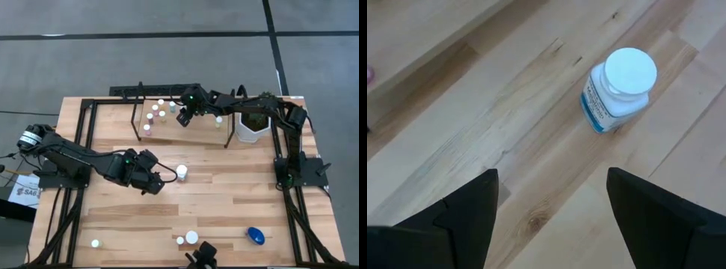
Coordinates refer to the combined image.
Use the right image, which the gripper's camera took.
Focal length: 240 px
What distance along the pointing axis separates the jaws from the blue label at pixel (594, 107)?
12.3 centimetres ahead.
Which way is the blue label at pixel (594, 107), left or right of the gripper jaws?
I'm going with right.
